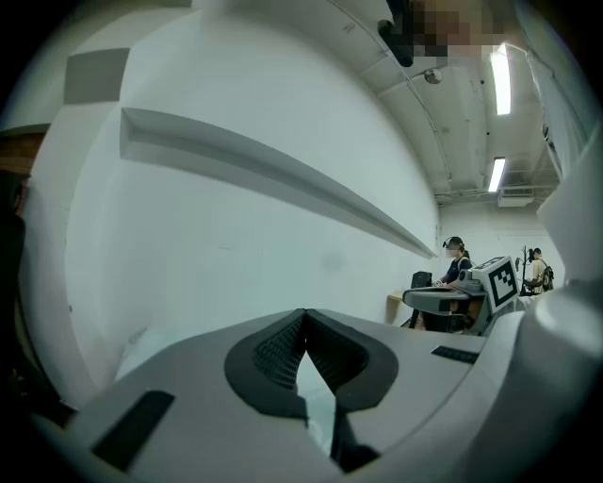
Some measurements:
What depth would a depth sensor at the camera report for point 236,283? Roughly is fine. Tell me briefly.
The estimated depth of point 236,283 from the camera is 59 cm.
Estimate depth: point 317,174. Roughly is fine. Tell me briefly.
Measured from the camera, point 317,174 is 67 cm away.
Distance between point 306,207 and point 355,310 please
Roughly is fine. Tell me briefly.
In the real scene, point 306,207 and point 355,310 are separated by 94 cm, point to point.
